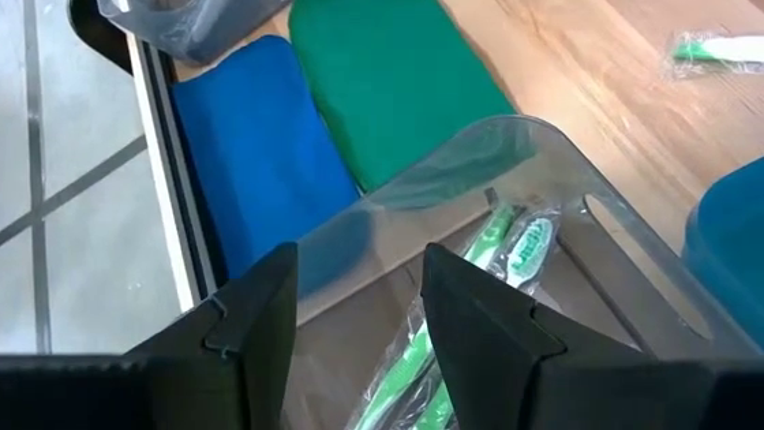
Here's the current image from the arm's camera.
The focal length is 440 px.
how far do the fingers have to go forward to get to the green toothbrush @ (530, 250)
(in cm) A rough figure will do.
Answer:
Approximately 9 cm
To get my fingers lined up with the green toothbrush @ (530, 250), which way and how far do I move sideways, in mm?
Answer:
Right by 84 mm
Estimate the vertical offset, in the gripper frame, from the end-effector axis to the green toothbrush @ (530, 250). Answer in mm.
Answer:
Down by 43 mm
